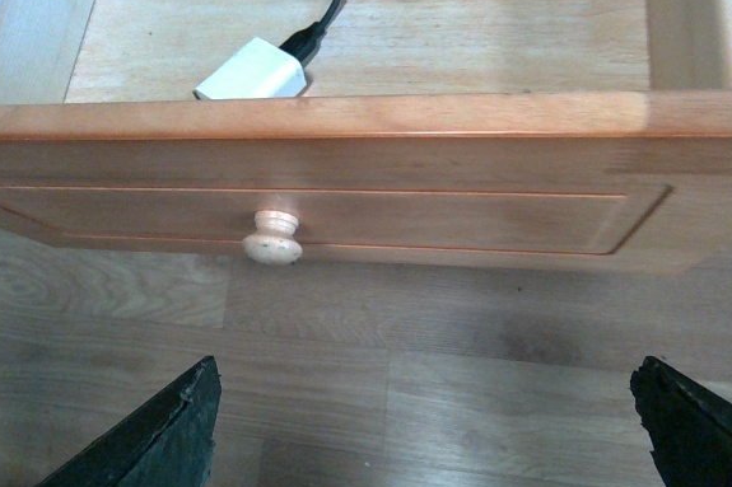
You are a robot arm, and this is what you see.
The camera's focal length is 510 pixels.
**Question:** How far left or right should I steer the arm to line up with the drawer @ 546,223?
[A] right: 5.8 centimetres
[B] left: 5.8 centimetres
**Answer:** [A]

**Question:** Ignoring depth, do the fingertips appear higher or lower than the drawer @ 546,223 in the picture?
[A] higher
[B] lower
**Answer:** [B]

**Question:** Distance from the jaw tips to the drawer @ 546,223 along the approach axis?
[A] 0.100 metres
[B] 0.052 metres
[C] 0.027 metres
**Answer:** [A]

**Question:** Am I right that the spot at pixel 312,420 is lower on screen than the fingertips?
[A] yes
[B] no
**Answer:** [A]

